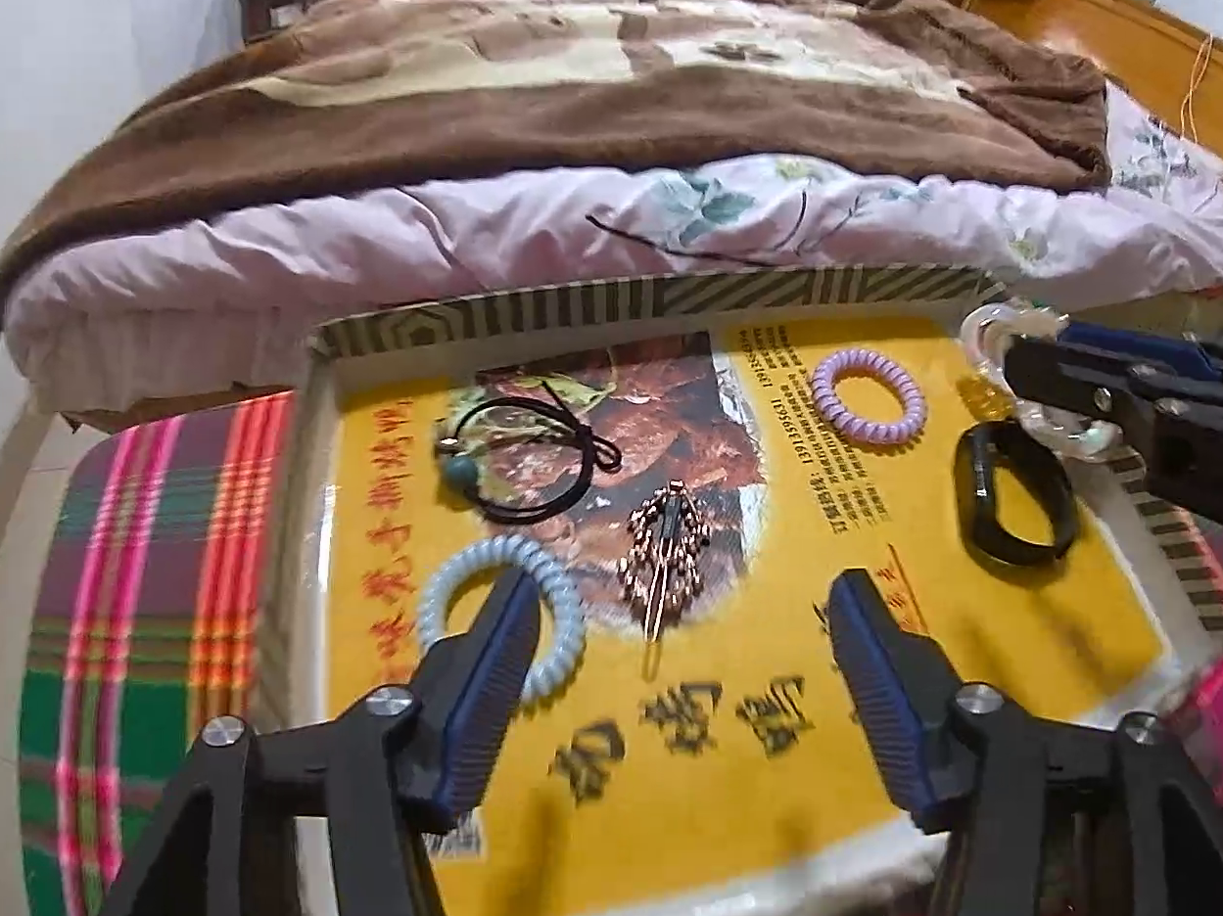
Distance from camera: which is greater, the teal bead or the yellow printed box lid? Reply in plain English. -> It's the teal bead.
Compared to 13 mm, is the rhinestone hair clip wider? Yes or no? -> yes
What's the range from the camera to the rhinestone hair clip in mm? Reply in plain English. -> 199 mm.
